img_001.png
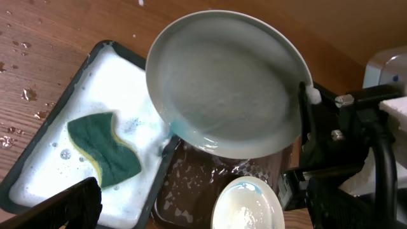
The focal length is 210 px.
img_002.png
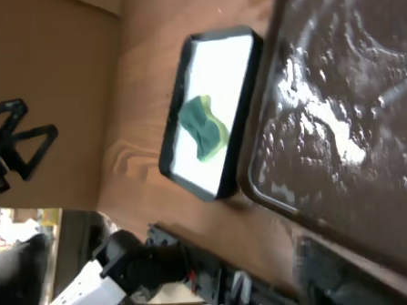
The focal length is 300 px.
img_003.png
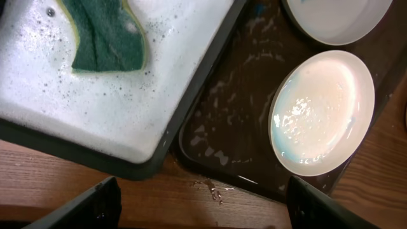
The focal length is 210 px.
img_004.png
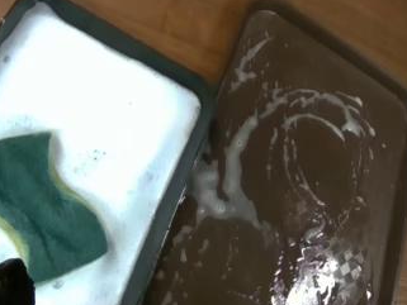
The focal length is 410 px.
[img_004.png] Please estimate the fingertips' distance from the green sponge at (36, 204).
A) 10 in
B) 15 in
A
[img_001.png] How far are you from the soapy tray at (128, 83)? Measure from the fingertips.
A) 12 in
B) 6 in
A
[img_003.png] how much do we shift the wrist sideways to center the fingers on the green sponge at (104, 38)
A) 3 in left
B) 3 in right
A
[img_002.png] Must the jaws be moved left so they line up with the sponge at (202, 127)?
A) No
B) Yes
A
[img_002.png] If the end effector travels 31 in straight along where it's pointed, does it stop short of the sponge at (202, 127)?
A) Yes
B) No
B
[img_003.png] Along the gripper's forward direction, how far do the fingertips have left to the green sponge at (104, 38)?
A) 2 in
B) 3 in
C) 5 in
C
